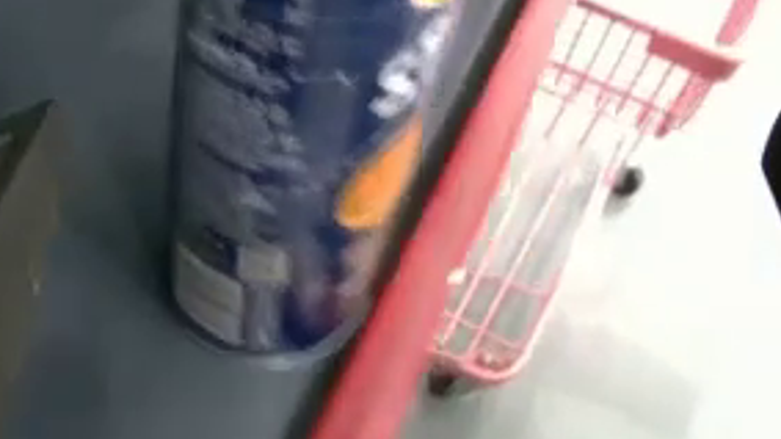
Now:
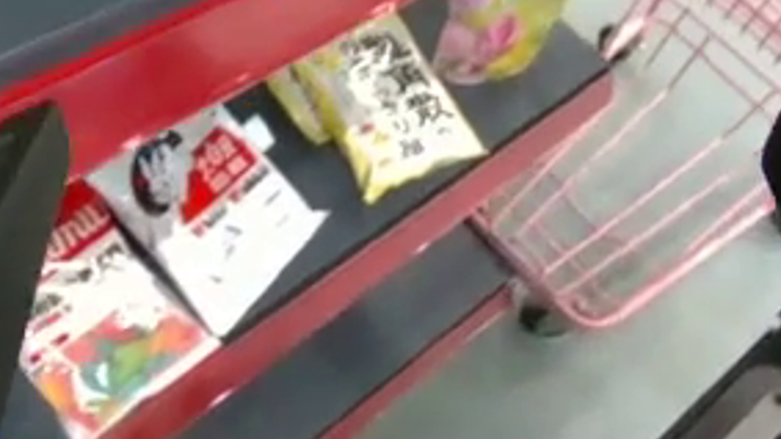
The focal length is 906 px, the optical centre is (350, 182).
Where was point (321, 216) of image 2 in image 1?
out of view
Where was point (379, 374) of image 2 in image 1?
out of view
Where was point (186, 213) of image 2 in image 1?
out of view
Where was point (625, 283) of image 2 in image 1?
[512, 312]
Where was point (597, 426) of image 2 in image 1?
out of view
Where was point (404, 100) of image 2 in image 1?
hidden
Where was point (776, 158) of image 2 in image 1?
on the gripper
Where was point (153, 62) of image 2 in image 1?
out of view
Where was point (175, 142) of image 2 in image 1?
out of view
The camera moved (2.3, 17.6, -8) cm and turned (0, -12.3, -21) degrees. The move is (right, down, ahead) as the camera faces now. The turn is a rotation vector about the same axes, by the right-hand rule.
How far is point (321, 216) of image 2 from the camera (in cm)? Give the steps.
Same point in image 1: out of view, so can't triangulate
Estimated depth ≈ 75.1 cm
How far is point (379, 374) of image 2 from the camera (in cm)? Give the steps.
Same point in image 1: out of view, so can't triangulate
Estimated depth ≈ 114.4 cm
